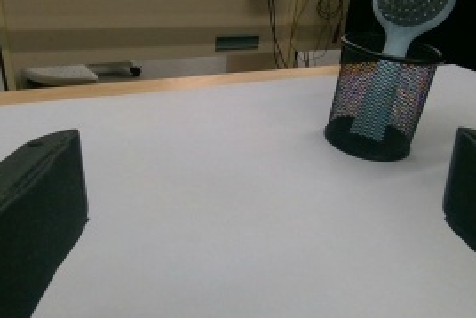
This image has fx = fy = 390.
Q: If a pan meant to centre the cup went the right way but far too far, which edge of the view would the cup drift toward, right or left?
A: left
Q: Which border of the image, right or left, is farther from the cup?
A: left
